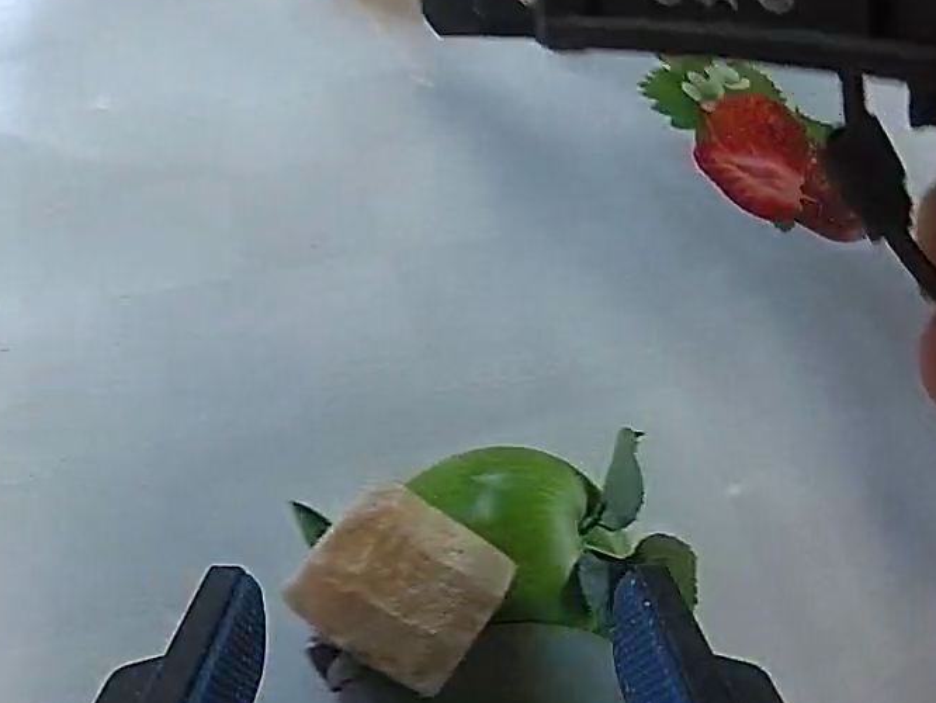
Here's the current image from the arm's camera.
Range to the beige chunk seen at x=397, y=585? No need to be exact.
130 mm.
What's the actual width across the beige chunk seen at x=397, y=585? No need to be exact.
28 mm.
